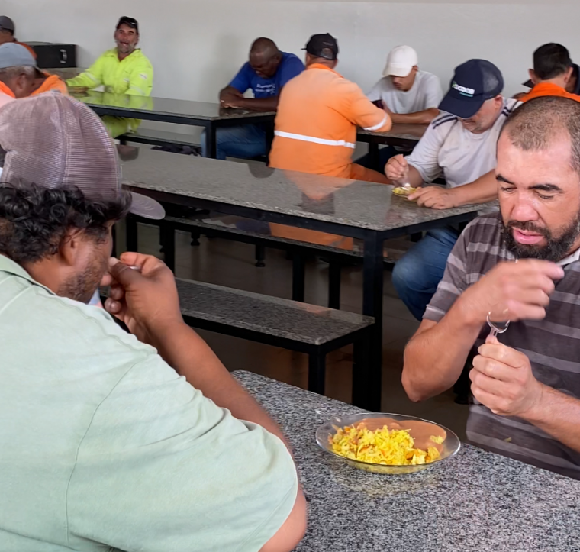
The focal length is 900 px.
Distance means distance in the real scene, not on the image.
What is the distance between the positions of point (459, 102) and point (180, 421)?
10.7 ft

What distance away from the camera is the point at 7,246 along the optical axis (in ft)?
3.52

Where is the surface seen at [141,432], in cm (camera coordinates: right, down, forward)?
(-15, 16, 90)

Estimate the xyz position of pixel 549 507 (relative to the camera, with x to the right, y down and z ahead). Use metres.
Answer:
(0.37, 0.33, 1.28)

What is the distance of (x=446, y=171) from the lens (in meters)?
4.20

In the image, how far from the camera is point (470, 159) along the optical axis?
4115 mm

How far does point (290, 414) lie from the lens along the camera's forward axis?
1.60 m

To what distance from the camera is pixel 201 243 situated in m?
6.54

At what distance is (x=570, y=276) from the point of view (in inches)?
72.2

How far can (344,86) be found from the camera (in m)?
4.70

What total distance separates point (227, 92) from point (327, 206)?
3.70 meters

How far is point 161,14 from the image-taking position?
8.93 metres

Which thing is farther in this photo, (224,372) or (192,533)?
(224,372)

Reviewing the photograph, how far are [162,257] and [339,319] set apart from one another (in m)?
2.75

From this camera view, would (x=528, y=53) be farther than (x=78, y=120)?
Yes

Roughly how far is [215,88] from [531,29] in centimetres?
324

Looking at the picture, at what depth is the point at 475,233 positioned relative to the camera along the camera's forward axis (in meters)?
2.04

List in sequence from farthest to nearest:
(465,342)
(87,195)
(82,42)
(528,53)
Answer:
(82,42) → (528,53) → (465,342) → (87,195)

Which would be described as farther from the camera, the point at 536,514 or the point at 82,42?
the point at 82,42

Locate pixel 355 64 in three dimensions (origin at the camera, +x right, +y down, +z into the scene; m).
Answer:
(0.55, -1.77, 7.62)

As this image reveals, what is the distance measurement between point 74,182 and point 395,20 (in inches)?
259

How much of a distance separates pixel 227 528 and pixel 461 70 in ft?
11.0

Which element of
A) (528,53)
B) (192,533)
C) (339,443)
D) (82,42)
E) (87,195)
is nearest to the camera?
(192,533)
